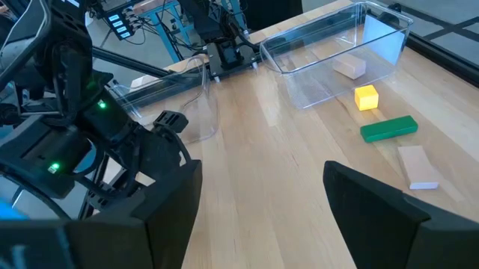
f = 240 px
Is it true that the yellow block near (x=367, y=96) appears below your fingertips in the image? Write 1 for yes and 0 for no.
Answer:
0
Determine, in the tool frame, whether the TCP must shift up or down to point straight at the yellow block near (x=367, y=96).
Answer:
down
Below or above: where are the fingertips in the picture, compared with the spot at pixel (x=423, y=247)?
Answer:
above
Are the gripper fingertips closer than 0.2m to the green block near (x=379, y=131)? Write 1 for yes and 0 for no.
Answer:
0
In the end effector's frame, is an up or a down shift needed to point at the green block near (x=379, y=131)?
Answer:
down
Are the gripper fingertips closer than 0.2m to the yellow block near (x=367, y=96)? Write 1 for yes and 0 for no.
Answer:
0
